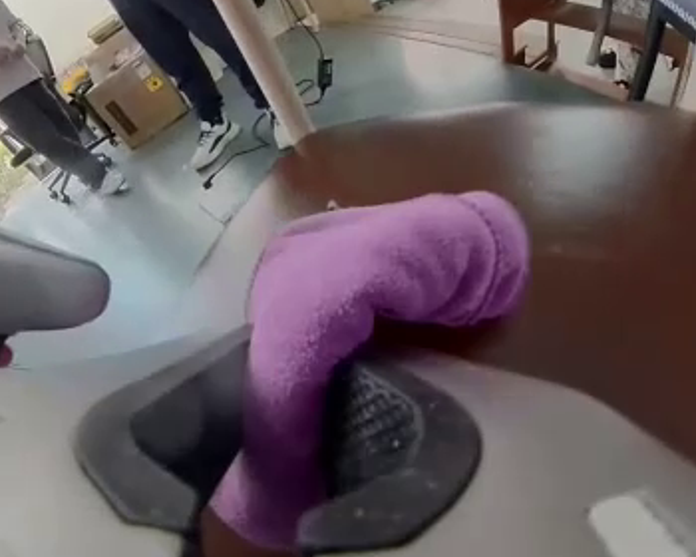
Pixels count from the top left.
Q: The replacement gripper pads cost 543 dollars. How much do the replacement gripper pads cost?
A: They cost 543 dollars.
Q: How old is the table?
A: I can't tell the table's age from a photo.
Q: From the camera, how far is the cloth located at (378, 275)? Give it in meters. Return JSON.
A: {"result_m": 0.086}
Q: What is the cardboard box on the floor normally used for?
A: Storing or shipping things
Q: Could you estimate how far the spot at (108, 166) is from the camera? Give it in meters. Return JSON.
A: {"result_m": 1.465}
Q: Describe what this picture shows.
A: A gripper with dark jaws is holding a purple cloth over a shiny brown tabletop, with people standing in the background.
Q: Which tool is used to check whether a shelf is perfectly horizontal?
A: A spirit level
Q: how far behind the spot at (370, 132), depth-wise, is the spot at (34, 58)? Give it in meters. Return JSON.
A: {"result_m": 0.624}
